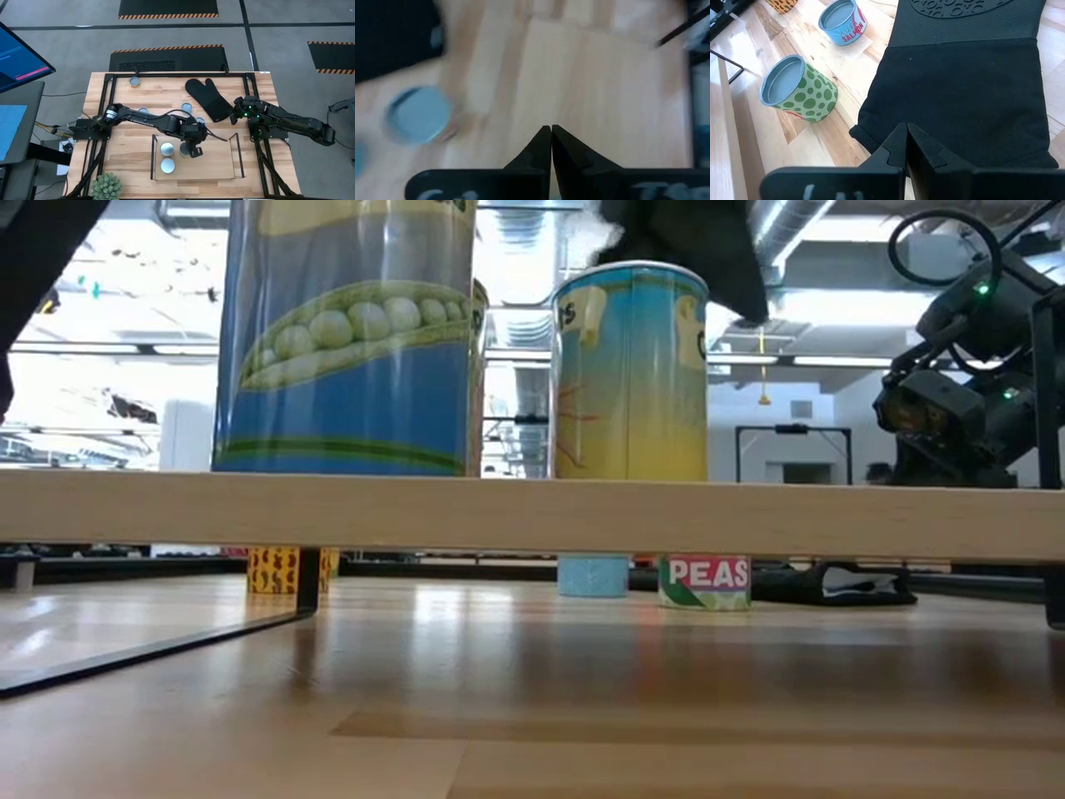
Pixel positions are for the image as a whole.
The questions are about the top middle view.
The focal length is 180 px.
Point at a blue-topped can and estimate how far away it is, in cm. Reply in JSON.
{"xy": [418, 115], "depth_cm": 20.0}
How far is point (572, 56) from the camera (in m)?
0.241
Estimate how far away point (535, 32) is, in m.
0.243
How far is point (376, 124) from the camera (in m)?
0.236
